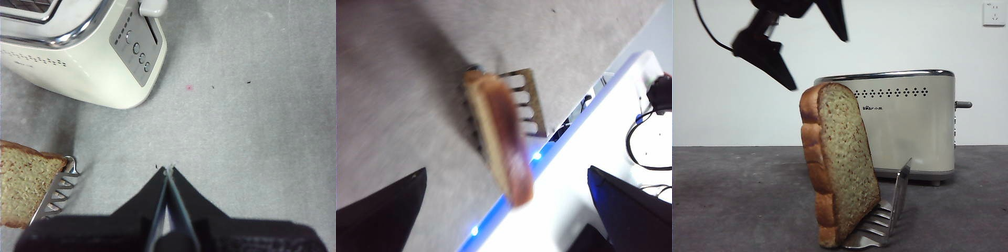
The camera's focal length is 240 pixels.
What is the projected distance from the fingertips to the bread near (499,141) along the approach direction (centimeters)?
Roughly 6.3cm.
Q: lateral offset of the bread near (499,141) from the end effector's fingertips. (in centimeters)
Left by 0.8cm.
